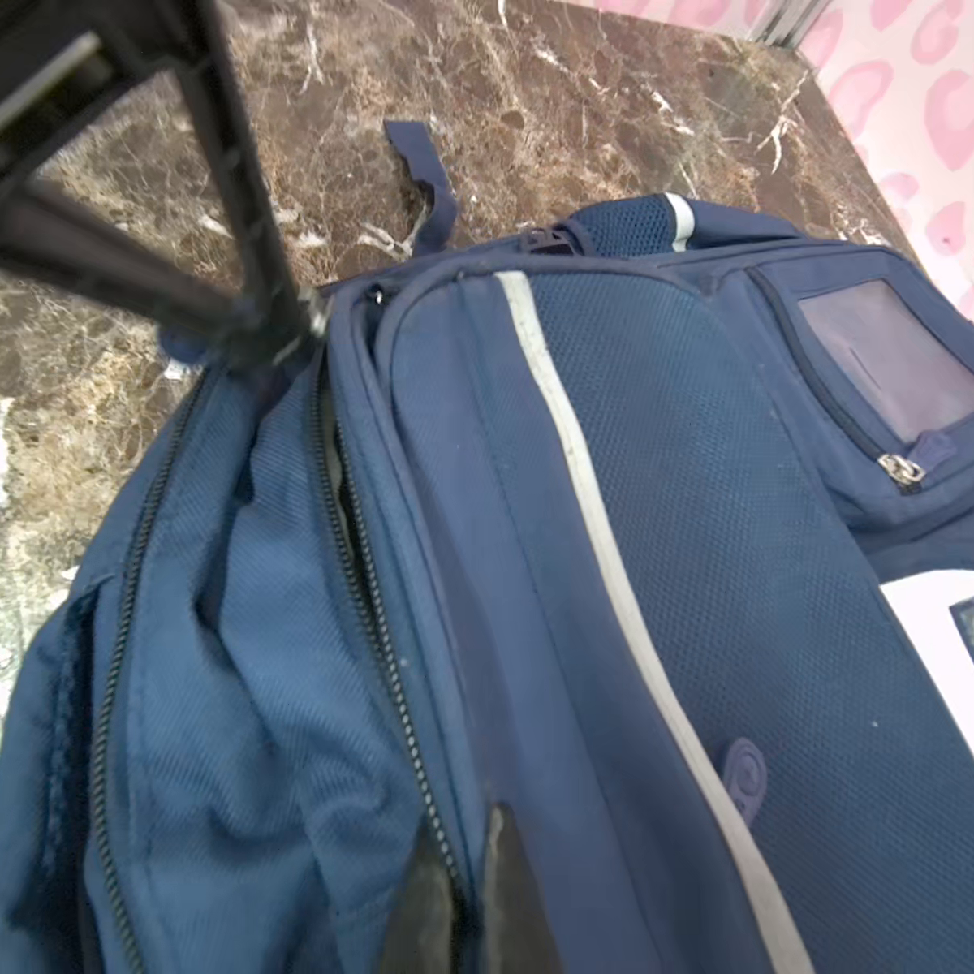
Comparing distances from the fingertips to the navy snap strap located at <409, 133> and to the bag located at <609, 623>, the shorter one belongs to the bag.
